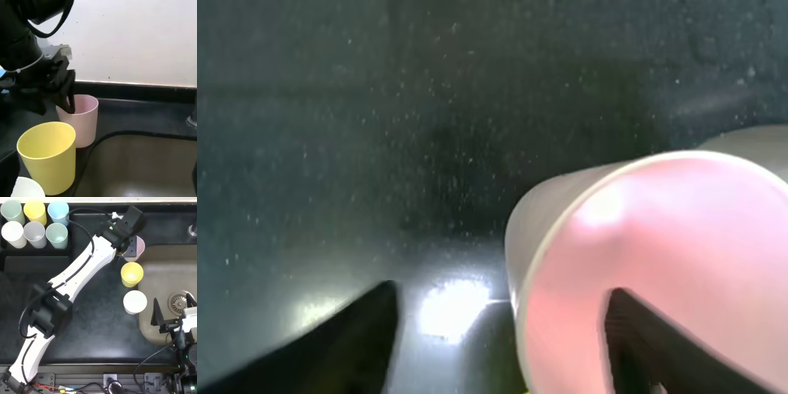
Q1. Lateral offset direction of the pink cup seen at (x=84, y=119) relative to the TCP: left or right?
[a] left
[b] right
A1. a

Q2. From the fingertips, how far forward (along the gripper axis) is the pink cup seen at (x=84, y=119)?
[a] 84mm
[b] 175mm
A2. b

